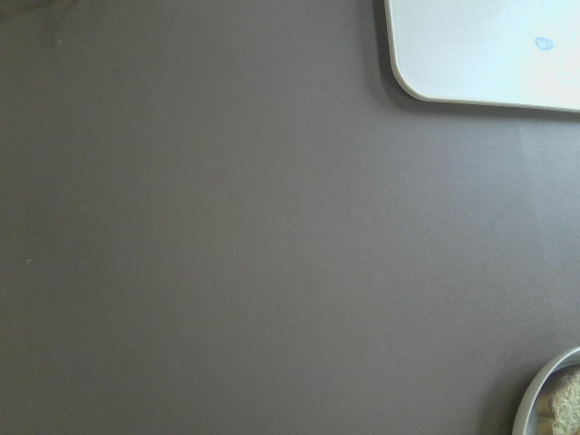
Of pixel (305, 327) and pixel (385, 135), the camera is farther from pixel (385, 135).
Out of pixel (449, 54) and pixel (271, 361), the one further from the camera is pixel (449, 54).
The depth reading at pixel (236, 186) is 32 centimetres.
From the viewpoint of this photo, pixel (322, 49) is 36 centimetres away.
